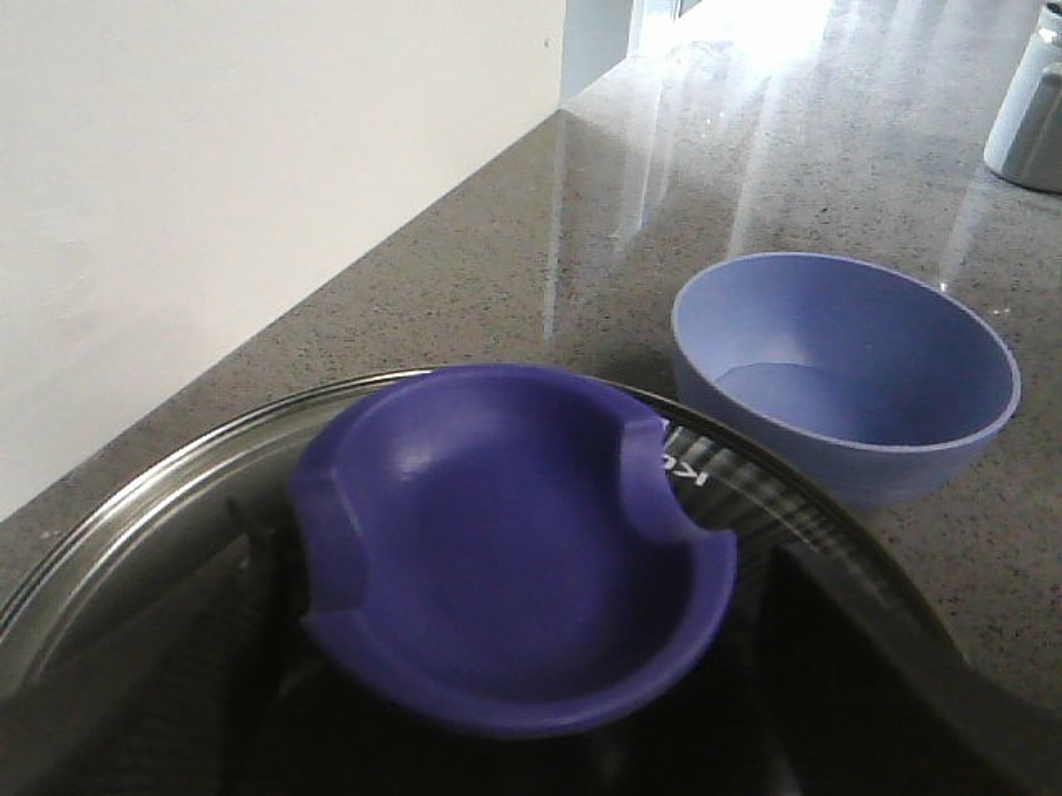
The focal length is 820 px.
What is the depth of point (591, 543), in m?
0.119
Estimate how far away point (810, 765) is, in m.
0.099
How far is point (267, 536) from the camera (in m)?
0.116
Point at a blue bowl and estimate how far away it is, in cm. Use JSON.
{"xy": [853, 368], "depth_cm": 43.3}
